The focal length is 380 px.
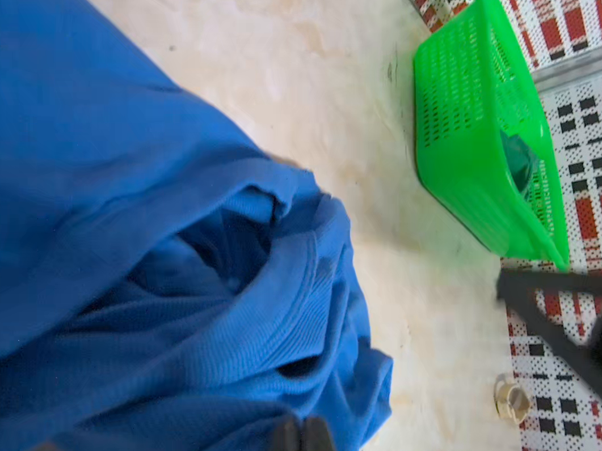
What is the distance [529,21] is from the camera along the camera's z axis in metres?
0.62

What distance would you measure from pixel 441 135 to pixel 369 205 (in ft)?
0.44

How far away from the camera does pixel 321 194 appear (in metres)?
0.26

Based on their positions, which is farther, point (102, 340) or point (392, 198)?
point (392, 198)

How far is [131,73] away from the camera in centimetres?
17.5

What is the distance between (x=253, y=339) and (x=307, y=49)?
246 mm

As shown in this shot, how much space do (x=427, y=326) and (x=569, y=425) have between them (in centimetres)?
40.1

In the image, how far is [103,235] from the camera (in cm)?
13.4

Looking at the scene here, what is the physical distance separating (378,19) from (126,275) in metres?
0.40

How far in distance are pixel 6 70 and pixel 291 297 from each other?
0.430 ft

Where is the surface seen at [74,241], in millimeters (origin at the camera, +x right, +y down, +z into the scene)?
(-77, 5, 129)

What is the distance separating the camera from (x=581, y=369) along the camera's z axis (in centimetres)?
19.6

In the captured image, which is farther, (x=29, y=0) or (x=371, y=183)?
(x=371, y=183)

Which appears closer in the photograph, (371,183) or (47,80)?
(47,80)

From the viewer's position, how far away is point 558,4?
58.9 centimetres

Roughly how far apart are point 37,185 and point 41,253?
0.02 meters

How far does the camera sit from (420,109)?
1.492 feet

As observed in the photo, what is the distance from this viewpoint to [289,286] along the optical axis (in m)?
0.17

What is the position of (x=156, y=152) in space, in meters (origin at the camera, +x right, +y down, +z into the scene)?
(-0.064, -0.030, 0.169)

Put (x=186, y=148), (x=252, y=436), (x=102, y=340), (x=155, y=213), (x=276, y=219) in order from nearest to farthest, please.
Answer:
(x=252, y=436) < (x=102, y=340) < (x=155, y=213) < (x=186, y=148) < (x=276, y=219)

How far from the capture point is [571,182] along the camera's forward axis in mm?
675

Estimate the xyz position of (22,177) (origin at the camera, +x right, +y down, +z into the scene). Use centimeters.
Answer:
(-9.2, -1.5, 12.5)

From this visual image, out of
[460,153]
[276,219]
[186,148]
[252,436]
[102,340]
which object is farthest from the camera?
[460,153]
